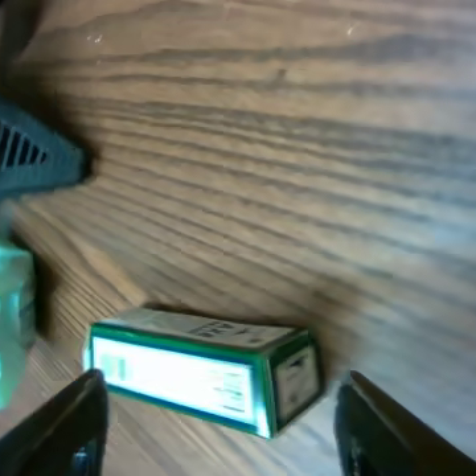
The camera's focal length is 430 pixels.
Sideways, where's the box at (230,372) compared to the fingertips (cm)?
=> 0.3 centimeters to the right
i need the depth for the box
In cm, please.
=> 12.9 centimeters
